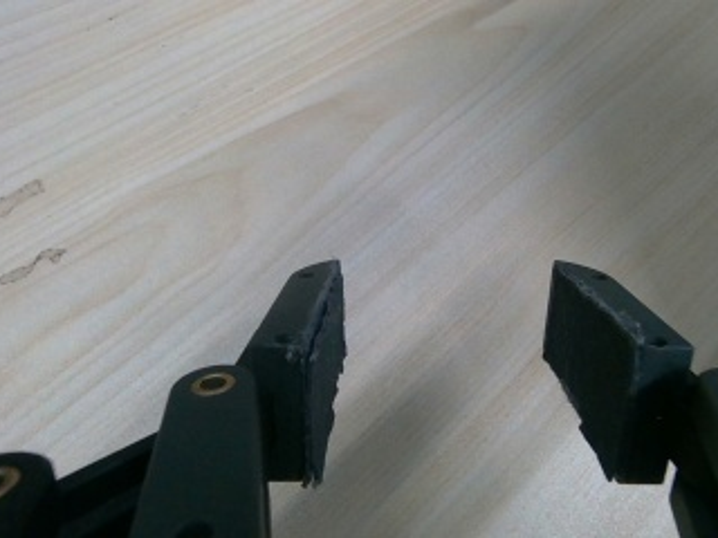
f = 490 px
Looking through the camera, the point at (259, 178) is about 0.17 meters away.
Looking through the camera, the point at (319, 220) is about 0.16 meters away.
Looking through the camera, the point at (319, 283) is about 0.09 meters away.
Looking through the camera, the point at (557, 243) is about 0.16 meters away.
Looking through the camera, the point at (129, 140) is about 0.17 meters away.
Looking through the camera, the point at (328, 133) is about 0.18 meters away.
